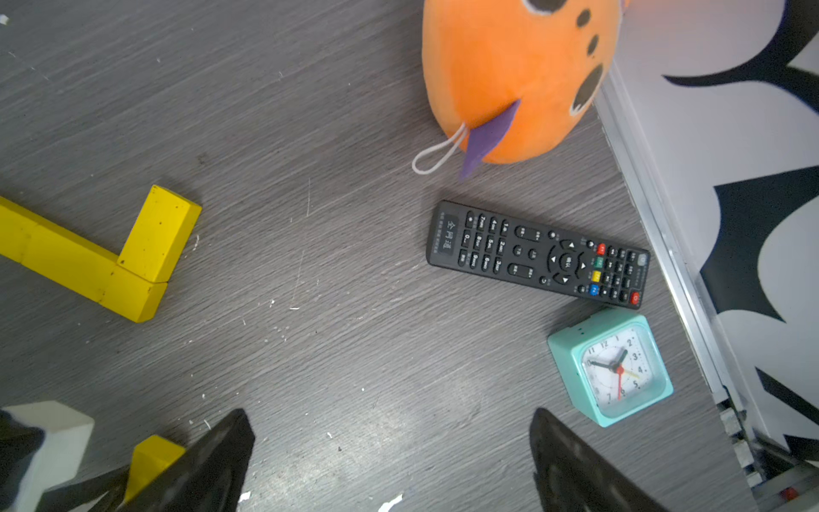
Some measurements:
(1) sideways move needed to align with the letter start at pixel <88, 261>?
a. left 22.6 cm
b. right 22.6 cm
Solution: a
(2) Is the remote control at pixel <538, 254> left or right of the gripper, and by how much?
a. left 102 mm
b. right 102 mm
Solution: b
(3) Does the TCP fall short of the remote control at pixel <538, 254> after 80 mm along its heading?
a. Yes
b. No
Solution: a
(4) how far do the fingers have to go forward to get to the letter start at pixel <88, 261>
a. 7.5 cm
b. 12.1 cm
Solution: b
